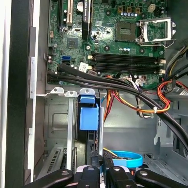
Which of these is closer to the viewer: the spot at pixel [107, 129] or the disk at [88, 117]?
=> the disk at [88, 117]
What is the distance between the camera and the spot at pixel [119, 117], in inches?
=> approx. 13.5 in
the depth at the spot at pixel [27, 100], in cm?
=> approx. 16.0 cm
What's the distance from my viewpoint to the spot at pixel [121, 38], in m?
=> approx. 0.323 m
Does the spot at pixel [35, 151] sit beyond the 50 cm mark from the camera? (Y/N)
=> N
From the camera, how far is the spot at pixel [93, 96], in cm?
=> approx. 17.9 cm
